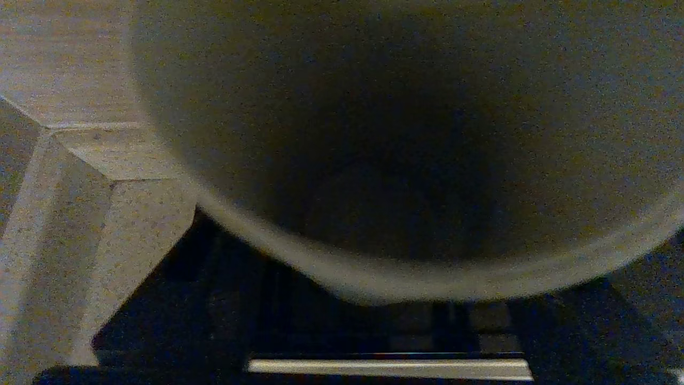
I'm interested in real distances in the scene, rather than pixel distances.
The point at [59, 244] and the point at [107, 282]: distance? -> 0.034 m
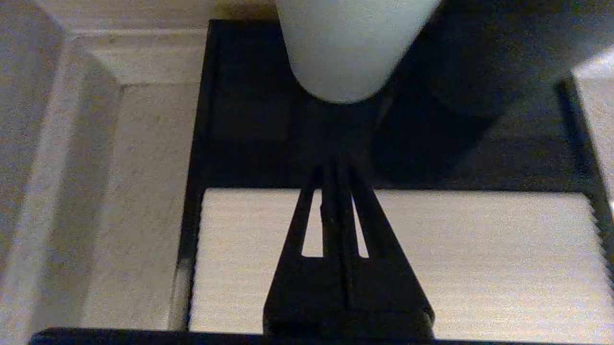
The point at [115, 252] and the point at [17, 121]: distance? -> 0.099 m
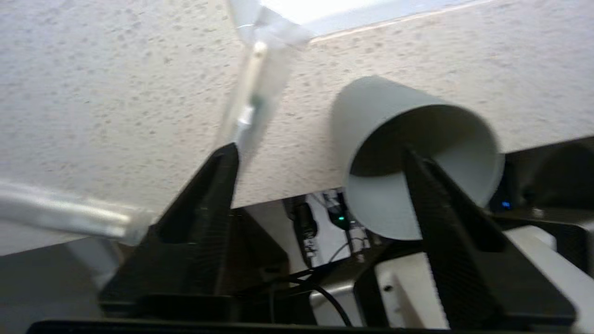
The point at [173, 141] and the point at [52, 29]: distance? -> 0.112 m
